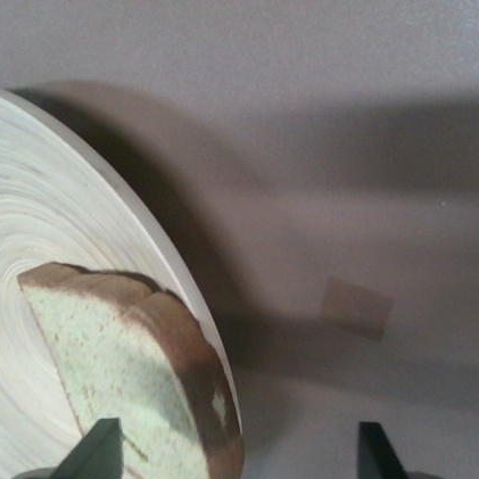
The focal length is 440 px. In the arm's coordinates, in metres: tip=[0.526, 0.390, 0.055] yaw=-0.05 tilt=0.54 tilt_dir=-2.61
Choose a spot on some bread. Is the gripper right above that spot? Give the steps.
Bread: at (134, 357)
Spot straight below the gripper: (302, 356)
Gap right in the picture ≈ -0.049 m
Gap up in the picture ≈ 0.021 m
Picture right, in the arm's axes = (cos(yaw), sin(yaw)) = (cos(-0.05), sin(-0.05)) = (0.999, -0.050)
Picture up, in the arm's axes = (-sin(yaw), cos(yaw)) = (0.050, 0.999)
Move = gap right × picture right + gap up × picture up = -0.049 × (0.999, -0.050) + 0.021 × (0.050, 0.999) = (-0.048, 0.023) m
Goal = tip + move = (0.526, 0.390) + (-0.048, 0.023) = (0.478, 0.413) m
Length of the move = √((-0.048)² + 0.023²) = 0.053 m
Lined up (within 0.02 m)? 0.053 ≥ 0.02, so no
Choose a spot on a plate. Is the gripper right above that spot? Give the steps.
Plate: at (10, 193)
Spot straight below the gripper: (302, 356)
Gap right in the picture ≈ -0.160 m
Gap up in the picture ≈ 0.069 m
Picture right, in the arm's axes = (cos(yaw), sin(yaw)) = (cos(-0.05), sin(-0.05)) = (0.999, -0.050)
Picture up, in the arm's axes = (-sin(yaw), cos(yaw)) = (0.050, 0.999)
Move = gap right × picture right + gap up × picture up = -0.160 × (0.999, -0.050) + 0.069 × (0.050, 0.999) = (-0.156, 0.077) m
Goal = tip + move = (0.526, 0.390) + (-0.156, 0.077) = (0.370, 0.467) m
Length of the move = √((-0.156)² + 0.077²) = 0.174 m
Lined up (within 0.02 m)? 0.174 ≥ 0.02, so no
